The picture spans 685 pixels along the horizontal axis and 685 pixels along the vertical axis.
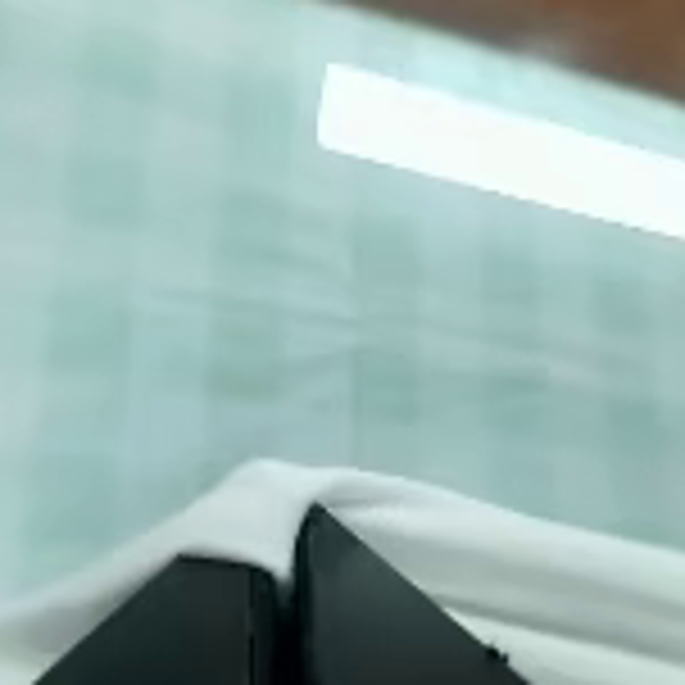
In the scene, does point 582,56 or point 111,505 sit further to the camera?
point 582,56

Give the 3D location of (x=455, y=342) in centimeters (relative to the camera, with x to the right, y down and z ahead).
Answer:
(5.9, 0.0, 57.0)

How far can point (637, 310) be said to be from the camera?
0.626 meters

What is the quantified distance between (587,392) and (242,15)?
0.895ft

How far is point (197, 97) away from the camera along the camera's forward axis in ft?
1.809

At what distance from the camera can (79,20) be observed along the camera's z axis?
0.536 m

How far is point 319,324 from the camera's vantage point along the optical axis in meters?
0.541

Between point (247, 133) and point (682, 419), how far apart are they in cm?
28.7

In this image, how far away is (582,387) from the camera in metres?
0.594

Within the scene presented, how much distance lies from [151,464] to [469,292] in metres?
0.201

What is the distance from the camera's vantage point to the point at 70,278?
49.3cm

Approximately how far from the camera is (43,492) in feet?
1.496

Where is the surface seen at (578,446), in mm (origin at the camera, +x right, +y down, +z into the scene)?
(124, 55, 580)

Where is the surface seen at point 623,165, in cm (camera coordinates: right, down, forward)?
(16.6, -10.5, 65.6)

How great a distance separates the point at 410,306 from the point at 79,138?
185 millimetres

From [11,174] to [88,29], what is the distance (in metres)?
0.091

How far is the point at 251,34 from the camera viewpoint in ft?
1.898

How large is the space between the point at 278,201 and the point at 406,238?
72 millimetres

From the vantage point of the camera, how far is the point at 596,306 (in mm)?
617
